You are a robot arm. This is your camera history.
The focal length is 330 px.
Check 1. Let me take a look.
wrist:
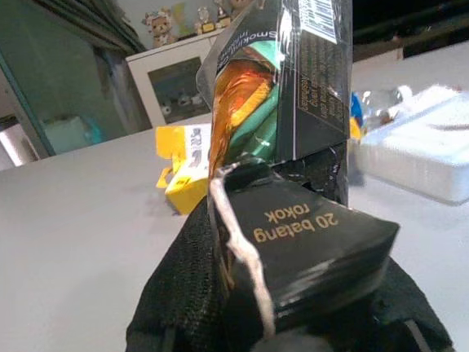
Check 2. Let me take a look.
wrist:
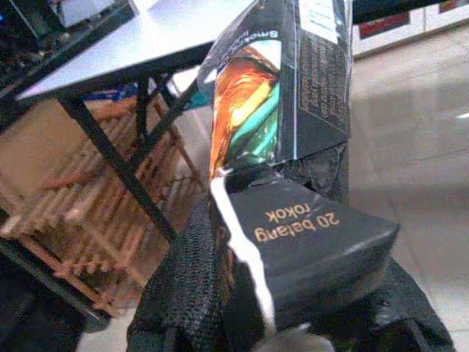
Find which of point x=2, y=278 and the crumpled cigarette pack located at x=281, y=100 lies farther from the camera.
Point x=2, y=278
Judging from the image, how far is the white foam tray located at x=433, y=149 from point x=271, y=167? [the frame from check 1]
225 millimeters
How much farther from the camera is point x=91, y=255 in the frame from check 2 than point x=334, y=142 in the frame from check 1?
817 millimeters
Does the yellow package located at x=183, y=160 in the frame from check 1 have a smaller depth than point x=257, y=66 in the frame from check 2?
No
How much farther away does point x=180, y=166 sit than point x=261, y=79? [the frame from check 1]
274 millimeters
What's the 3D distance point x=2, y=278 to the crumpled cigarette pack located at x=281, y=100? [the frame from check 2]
1080 millimeters
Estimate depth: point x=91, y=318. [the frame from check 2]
970 millimeters
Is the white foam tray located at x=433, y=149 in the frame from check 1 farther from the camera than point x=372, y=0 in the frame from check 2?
No
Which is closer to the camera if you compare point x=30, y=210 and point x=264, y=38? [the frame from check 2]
Point x=264, y=38
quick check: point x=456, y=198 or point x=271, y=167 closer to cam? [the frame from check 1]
Point x=271, y=167
